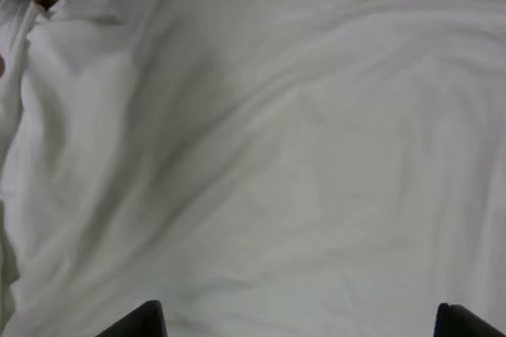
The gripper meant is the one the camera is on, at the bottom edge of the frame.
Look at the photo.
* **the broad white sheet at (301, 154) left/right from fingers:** 0.9 cm left
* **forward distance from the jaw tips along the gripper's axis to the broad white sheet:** 25.4 cm
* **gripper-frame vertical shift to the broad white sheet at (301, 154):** 6.0 cm down
